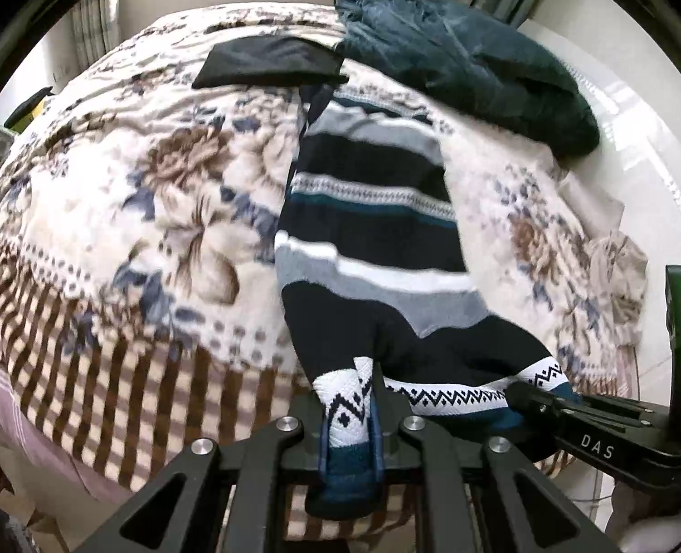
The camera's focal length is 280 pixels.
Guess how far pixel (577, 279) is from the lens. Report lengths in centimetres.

~37.8 centimetres

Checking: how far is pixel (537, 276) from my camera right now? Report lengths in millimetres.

~344 millimetres

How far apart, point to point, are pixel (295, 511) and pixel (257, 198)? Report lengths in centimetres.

~30.8 centimetres

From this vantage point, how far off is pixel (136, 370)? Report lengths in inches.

~7.1 inches

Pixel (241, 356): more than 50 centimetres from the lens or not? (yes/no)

No

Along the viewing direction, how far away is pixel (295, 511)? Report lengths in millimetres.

~160 millimetres

